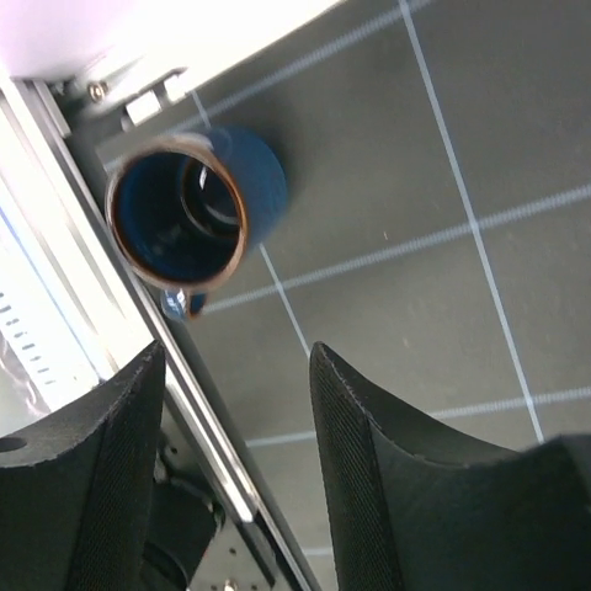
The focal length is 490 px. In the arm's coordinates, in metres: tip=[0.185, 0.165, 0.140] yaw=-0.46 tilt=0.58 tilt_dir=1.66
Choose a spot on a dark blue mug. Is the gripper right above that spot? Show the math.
Dark blue mug: pixel (195, 200)
Where the gripper would land: (317, 244)
Gap right in the picture ≈ -0.064 m
Gap up in the picture ≈ 0.023 m
Picture right, in the arm's axes = (cos(yaw), sin(yaw)) = (cos(-0.46), sin(-0.46)) = (0.896, -0.444)
Picture up, in the arm's axes = (-sin(yaw), cos(yaw)) = (0.444, 0.896)
Move = gap right × picture right + gap up × picture up = -0.064 × (0.896, -0.444) + 0.023 × (0.444, 0.896) = (-0.047, 0.049) m
New position = tip + move = (0.185, 0.165) + (-0.047, 0.049) = (0.138, 0.214) m
Length of the move = √((-0.047)² + 0.049²) = 0.068 m
Lined up (within 0.02 m)? 0.068 ≥ 0.02, so no
